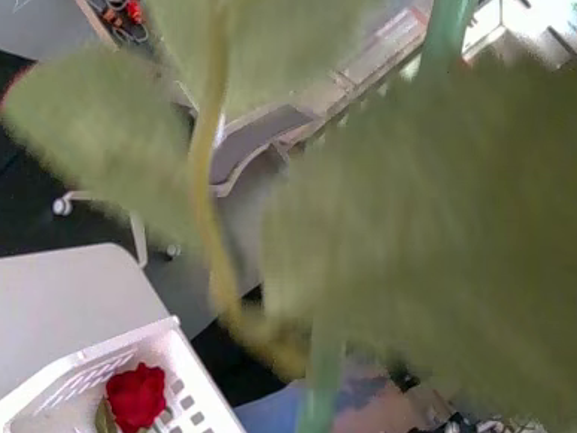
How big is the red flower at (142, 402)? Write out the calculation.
Real size ≈ 7.2 cm
Edge pixels: (128, 370), (151, 423)
Size in the image = sqrt((151 - 128)^2 + (423 - 370)^2) = 58 px
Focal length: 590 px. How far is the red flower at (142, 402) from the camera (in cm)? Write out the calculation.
Depth = focal length * real size / size in the image = 590 * 7.2 / 58 = 73.2 cm
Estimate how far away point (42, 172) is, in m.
2.34
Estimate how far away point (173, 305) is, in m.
2.54
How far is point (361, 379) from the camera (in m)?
3.70
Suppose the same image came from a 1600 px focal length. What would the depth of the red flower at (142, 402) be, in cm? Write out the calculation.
Depth = focal length * real size / size in the image = 1600 * 7.2 / 58 = 198.6 cm
